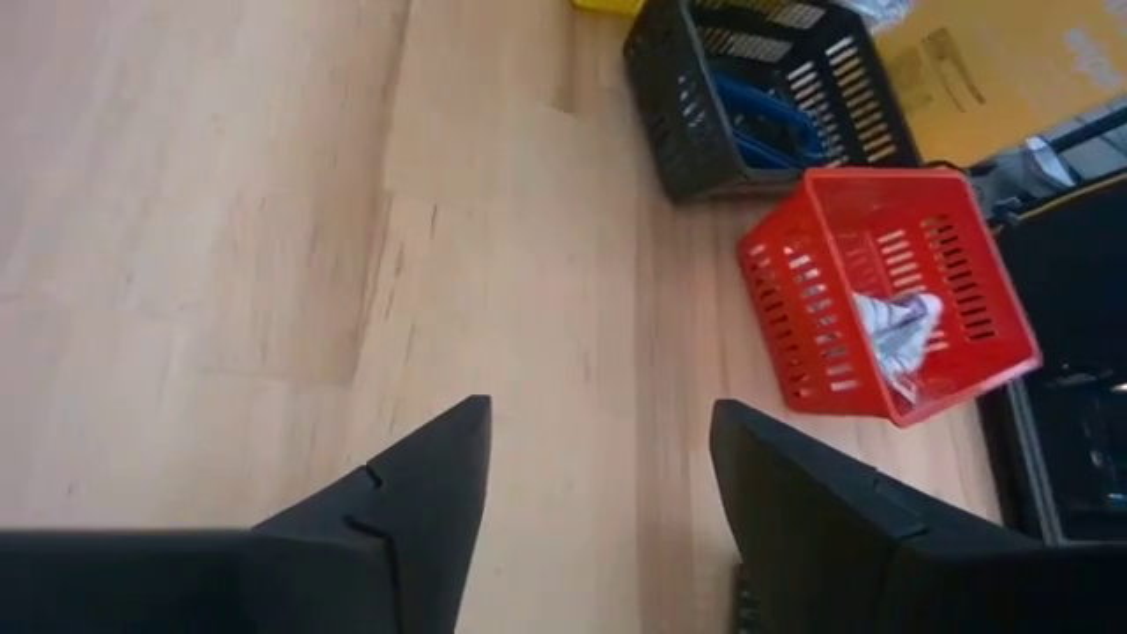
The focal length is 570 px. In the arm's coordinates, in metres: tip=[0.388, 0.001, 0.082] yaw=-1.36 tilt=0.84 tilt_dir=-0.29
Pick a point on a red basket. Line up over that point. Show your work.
Red basket: at (890, 309)
Spot straight below the gripper: (457, 465)
Gap right in the picture ≈ 0.215 m
Gap up in the picture ≈ 0.087 m
Picture right, in the arm's axes = (cos(yaw), sin(yaw)) = (cos(-1.36), sin(-1.36)) = (0.209, -0.978)
Picture up, in the arm's axes = (-sin(yaw), cos(yaw)) = (0.978, 0.209)
Move = gap right × picture right + gap up × picture up = 0.215 × (0.209, -0.978) + 0.087 × (0.978, 0.209) = (0.130, -0.192) m
Goal = tip + move = (0.388, 0.001) + (0.130, -0.192) = (0.518, -0.191) m
Distance to move = √(0.130² + (-0.192)²) = 0.232 m
Lined up before the move (within 0.02 m)? 0.232 ≥ 0.02, so no
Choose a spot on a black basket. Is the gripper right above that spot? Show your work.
Black basket: at (765, 97)
Spot straight below the gripper: (457, 465)
Gap right in the picture ≈ 0.152 m
Gap up in the picture ≈ 0.200 m
Picture right, in the arm's axes = (cos(yaw), sin(yaw)) = (cos(-1.36), sin(-1.36)) = (0.209, -0.978)
Picture up, in the arm's axes = (-sin(yaw), cos(yaw)) = (0.978, 0.209)
Move = gap right × picture right + gap up × picture up = 0.152 × (0.209, -0.978) + 0.200 × (0.978, 0.209) = (0.227, -0.107) m
Goal = tip + move = (0.388, 0.001) + (0.227, -0.107) = (0.615, -0.106) m
Distance to move = √(0.227² + (-0.107)²) = 0.251 m
Lined up (within 0.02 m)? 0.251 ≥ 0.02, so no
